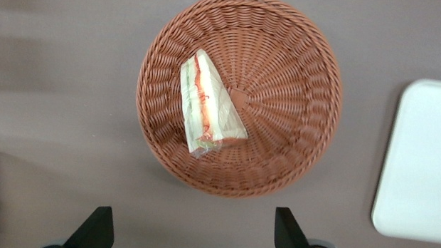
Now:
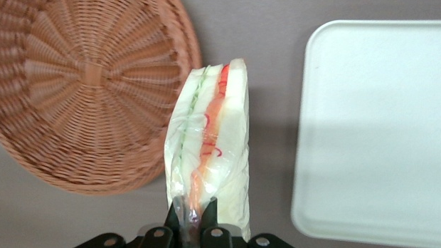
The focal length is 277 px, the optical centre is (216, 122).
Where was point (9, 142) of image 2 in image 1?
[160, 151]
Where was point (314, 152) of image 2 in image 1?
[394, 172]
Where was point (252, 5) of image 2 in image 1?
[365, 60]
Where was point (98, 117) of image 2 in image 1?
hidden
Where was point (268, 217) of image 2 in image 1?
[352, 219]
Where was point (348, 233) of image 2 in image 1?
[411, 232]
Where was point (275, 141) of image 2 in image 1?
[366, 161]
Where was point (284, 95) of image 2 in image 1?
[378, 128]
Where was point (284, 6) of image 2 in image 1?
[389, 63]
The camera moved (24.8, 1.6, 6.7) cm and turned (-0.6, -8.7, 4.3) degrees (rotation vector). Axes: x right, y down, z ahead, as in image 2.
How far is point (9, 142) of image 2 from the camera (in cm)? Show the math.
In image 1: (160, 151)
Lens distortion: small
Corrected for the turn = (160, 151) rotated by (0.6, 8.7, -4.3) degrees = (205, 150)
Disparity in x = 205 - 9 = 196 px
Pixels from centre = 205 - 216 = -11 px
Depth = (focal length * move right - pixels from centre * move ahead) / disparity = (277 * 24.8 - (-11) * 6.7) / 196 = (6869.6 - (-73.7)) / 196 = 6943.3 / 196 = 35.4 cm
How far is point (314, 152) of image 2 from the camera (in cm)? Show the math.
In image 1: (394, 172)
Lens distortion: small
Corrected for the turn = (394, 172) rotated by (0.6, 8.7, -4.3) degrees = (464, 158)
Disparity in x = 464 - 314 = 150 px
Pixels from centre = 464 - 216 = 248 px
Depth = (focal length * move right - pixels from centre * move ahead) / disparity = (277 * 24.8 - 248 * 6.7) / 150 = (6869.6 - 1661.6) / 150 = 5208 / 150 = 34.7 cm
